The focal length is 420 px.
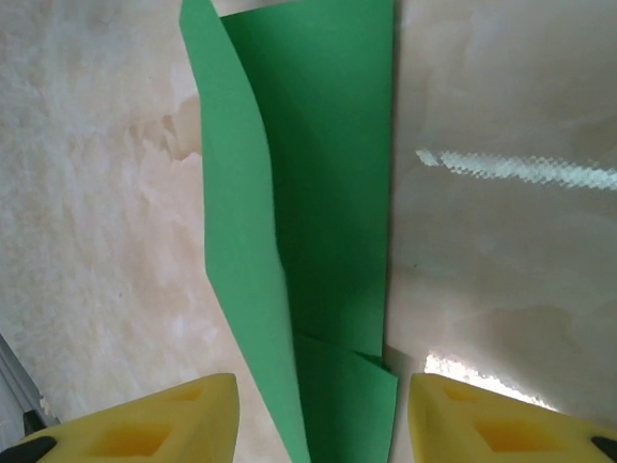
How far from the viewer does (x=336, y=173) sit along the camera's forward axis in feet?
0.40

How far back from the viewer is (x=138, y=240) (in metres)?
0.23

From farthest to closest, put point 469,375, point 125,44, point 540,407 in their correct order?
point 125,44 → point 469,375 → point 540,407

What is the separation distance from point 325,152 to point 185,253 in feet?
0.33

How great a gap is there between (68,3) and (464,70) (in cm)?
26.1

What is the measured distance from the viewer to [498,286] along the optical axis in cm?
9.7

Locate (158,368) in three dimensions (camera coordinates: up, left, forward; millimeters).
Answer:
(-74, 81, 230)

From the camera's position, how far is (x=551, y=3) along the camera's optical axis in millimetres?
83

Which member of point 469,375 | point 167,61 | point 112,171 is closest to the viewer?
point 469,375

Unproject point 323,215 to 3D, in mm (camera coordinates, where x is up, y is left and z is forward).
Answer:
(5, -5, 126)

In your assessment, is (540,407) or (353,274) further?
(353,274)

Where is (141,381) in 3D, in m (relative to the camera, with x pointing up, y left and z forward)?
(-0.088, 0.098, 0.248)

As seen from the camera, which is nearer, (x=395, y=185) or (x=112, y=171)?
(x=395, y=185)

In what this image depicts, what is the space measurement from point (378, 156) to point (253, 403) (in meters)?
0.11

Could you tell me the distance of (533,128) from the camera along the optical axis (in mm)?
88

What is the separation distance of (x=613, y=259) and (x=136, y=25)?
21.5 cm

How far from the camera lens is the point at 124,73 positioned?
21.7 centimetres

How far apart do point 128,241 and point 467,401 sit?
0.21m

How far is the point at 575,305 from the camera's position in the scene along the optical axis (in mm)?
86

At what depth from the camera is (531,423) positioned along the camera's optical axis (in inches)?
2.65

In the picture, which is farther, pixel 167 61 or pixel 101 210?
pixel 101 210

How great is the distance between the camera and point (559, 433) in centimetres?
6.3
